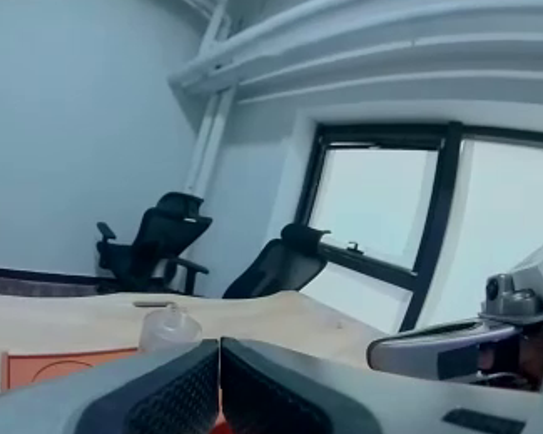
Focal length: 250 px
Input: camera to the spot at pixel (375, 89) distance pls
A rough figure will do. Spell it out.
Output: one hundred forty centimetres
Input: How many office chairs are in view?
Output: Two
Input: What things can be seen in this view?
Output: Office chairs, a window, ceiling pipes, a table, a clear container, an orange object and gripper jaws
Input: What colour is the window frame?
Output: Black
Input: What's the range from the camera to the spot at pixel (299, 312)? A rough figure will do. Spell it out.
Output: eighty-five centimetres
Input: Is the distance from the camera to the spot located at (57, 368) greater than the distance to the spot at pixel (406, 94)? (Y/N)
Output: N
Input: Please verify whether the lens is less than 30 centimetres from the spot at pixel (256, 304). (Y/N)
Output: N
